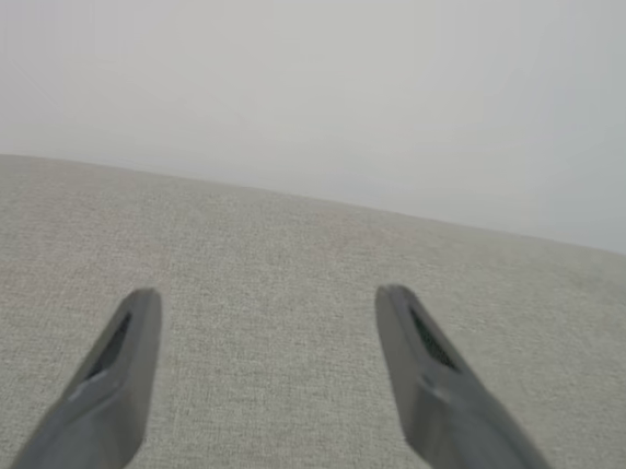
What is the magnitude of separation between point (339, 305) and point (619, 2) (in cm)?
49.1

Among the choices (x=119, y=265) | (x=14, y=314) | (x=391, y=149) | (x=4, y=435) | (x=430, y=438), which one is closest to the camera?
(x=430, y=438)

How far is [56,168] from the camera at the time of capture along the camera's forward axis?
0.450 meters

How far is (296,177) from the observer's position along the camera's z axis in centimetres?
63.8

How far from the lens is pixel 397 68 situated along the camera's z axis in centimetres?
59.2

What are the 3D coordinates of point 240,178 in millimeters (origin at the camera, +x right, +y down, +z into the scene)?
(-85, -66, 629)

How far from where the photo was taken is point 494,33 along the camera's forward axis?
0.586 meters

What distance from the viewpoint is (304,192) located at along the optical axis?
0.648m

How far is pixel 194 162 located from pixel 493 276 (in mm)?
362

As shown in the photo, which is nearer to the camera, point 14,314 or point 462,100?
point 14,314

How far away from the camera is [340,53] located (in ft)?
1.894

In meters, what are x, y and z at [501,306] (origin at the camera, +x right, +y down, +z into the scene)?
(0.126, 0.048, 0.365)

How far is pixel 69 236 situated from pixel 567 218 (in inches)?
23.75

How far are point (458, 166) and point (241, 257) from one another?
381 mm

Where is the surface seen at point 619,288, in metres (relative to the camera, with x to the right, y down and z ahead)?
(0.241, 0.042, 0.433)

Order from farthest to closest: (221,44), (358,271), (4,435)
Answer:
(221,44) → (358,271) → (4,435)

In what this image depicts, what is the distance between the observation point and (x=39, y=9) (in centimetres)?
52.6

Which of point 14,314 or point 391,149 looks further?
point 391,149

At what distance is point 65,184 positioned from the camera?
0.419 meters

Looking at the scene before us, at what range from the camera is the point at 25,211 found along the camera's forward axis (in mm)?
365

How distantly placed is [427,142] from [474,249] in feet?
0.743

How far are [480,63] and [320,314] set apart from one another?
1.332 ft

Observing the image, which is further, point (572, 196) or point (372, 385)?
point (572, 196)
